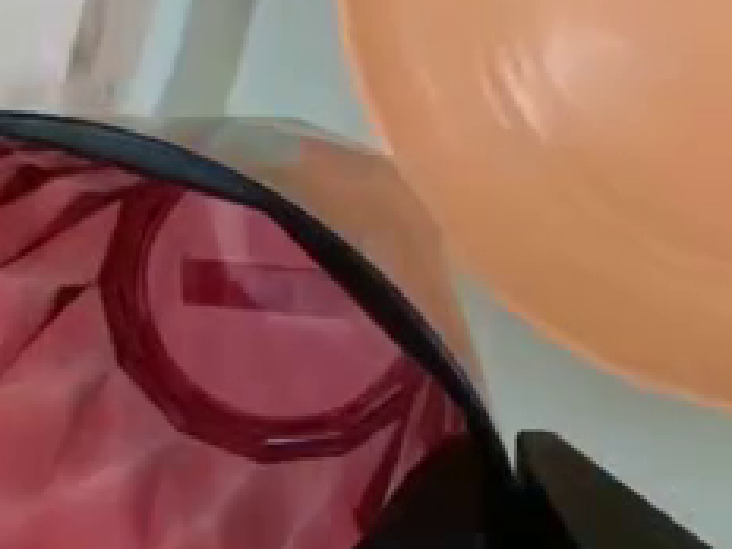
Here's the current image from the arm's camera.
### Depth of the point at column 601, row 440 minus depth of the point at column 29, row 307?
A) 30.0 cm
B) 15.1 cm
B) 15.1 cm

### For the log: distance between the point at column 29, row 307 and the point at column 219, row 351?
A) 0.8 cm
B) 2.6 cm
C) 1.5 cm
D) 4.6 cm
B) 2.6 cm

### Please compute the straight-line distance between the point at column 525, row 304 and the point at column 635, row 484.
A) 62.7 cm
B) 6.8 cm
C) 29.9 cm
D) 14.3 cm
B) 6.8 cm

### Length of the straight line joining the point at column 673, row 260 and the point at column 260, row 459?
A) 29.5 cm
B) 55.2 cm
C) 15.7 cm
C) 15.7 cm

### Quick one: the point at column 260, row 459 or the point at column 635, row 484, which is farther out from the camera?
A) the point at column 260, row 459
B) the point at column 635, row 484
B) the point at column 635, row 484

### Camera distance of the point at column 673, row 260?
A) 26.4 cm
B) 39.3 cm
A) 26.4 cm

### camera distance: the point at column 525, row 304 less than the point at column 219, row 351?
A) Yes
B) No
B) No

